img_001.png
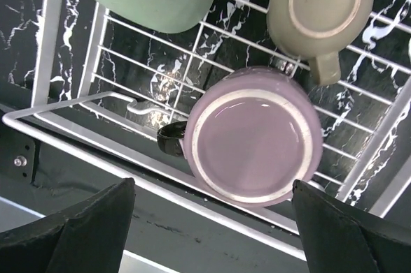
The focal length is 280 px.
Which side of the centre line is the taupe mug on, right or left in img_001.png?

Right.

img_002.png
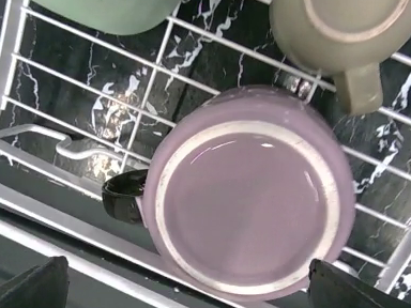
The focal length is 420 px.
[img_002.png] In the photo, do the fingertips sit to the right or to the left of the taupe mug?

Left.

